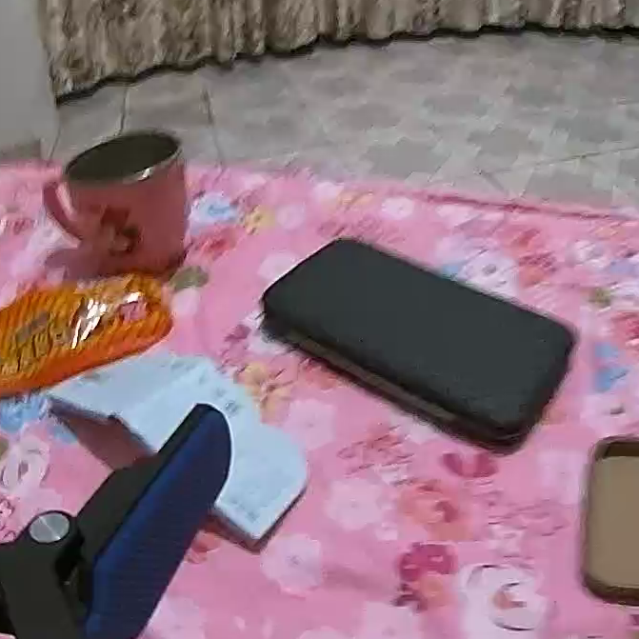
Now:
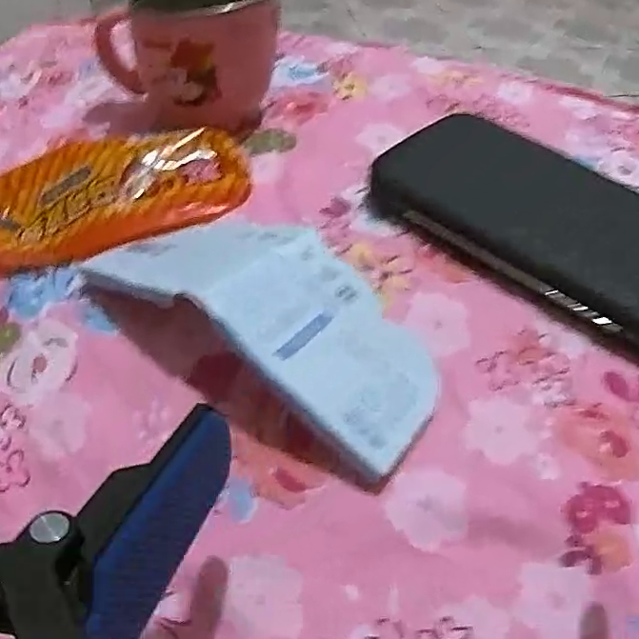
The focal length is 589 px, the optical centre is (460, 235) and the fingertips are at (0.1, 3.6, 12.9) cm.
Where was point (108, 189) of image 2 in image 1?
[63, 329]
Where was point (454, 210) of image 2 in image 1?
[326, 329]
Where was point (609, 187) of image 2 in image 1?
[464, 293]
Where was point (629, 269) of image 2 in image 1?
[470, 365]
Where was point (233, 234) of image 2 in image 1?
[156, 363]
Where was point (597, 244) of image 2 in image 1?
[444, 346]
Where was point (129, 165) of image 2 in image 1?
[78, 309]
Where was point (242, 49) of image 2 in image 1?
[156, 208]
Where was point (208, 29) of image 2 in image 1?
[126, 195]
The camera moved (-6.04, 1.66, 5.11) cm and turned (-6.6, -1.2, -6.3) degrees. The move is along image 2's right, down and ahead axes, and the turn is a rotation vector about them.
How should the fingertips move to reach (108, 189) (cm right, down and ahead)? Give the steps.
Match in image 1: (63, 329)
Lens distortion: too large to triangulate
Depth ≈ 21.3 cm
Right of the camera ≈ -14.7 cm
Down from the camera ≈ -1.9 cm
From the fingertips = (right, down, depth) - fingertips = (-14.7, -1.9, 21.3) - (0.1, 3.6, 12.9) = (-14.8, -5.5, 8.4) cm
Between the fingers? no
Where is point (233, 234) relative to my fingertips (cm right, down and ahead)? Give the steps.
Match in image 1: (156, 363)
Lens distortion: too large to triangulate
Depth ≈ 19.9 cm
Right of the camera ≈ -8.1 cm
Down from the camera ≈ 0.0 cm
From the fingertips = (right, down, depth) - fingertips = (-8.1, 0.0, 19.9) - (0.1, 3.6, 12.9) = (-8.2, -3.6, 7.0) cm
Between the fingers? no
